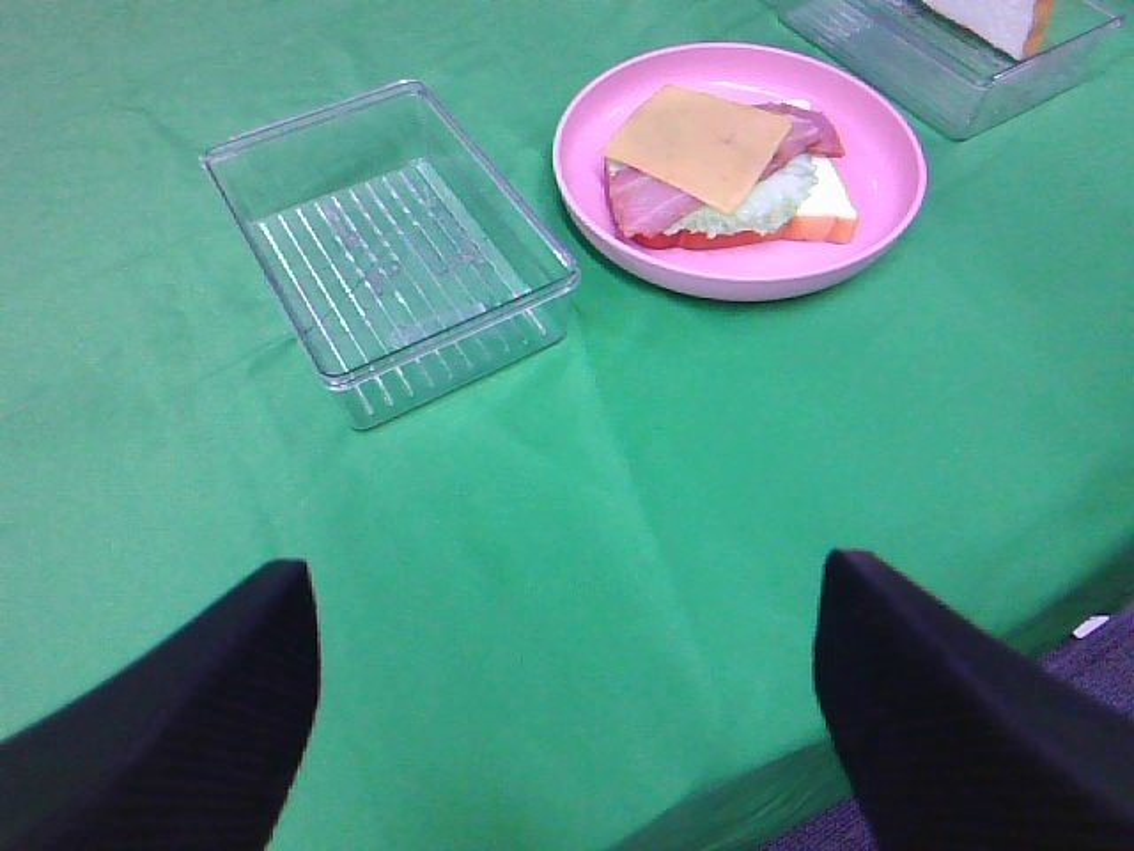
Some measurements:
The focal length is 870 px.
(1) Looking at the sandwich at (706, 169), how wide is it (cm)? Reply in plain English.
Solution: The sandwich at (706, 169): about 13.2 centimeters.
